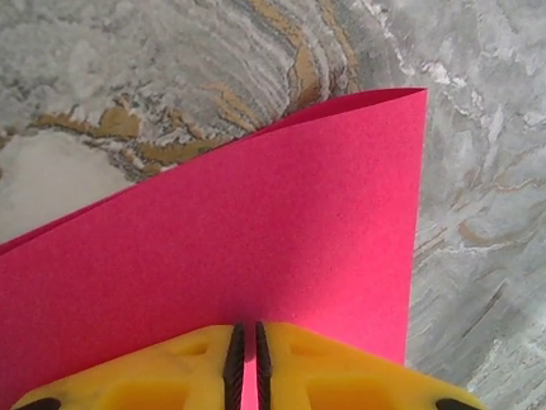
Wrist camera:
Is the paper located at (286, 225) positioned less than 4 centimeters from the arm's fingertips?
yes
